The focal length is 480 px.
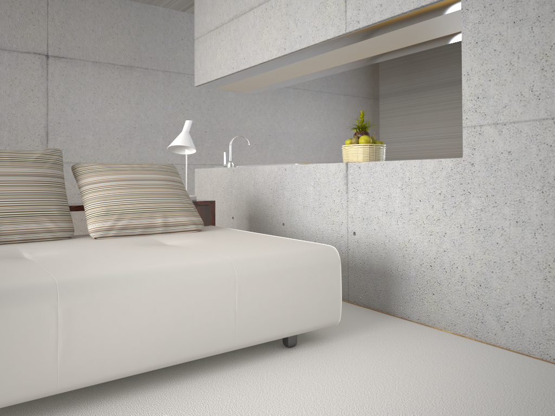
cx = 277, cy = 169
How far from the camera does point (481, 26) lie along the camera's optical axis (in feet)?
8.67

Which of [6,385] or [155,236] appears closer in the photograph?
[6,385]

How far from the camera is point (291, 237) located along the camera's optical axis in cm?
403

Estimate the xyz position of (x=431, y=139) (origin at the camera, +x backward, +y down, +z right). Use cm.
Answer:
(-776, -49, 249)

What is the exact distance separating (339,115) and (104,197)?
18.0 feet

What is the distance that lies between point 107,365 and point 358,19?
269 centimetres

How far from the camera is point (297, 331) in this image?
2458 mm

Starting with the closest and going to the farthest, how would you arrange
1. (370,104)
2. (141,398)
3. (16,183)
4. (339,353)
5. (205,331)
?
(141,398), (205,331), (339,353), (16,183), (370,104)

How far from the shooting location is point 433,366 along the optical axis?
7.49 feet

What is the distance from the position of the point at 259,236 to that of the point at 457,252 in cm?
121

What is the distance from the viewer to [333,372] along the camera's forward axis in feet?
7.28

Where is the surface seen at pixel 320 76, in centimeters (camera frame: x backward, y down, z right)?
(-498, -97, 45)

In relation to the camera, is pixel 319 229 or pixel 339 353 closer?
pixel 339 353

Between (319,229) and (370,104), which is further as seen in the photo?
(370,104)

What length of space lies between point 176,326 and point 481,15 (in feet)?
7.41

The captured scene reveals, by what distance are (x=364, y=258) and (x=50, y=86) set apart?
13.6ft

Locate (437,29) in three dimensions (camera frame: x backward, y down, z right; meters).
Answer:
(-3.43, -1.00, 1.14)

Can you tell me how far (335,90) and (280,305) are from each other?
607cm

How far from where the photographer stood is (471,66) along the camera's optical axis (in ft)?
8.82

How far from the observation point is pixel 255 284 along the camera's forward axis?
90.8 inches

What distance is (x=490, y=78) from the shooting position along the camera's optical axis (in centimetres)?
260

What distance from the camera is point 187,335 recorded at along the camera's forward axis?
2.10 m

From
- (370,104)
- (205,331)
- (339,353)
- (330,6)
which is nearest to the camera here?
(205,331)
